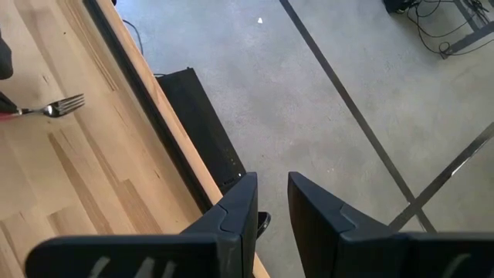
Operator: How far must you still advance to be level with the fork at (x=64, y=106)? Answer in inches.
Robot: 11.8 in
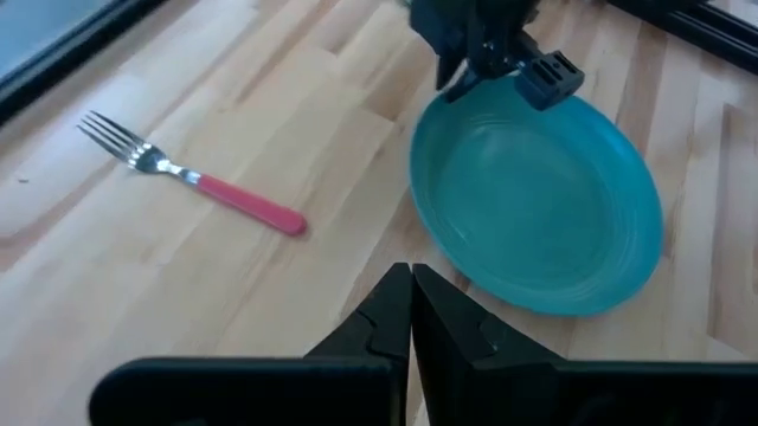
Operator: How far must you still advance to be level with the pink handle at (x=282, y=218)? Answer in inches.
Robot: 8.0 in
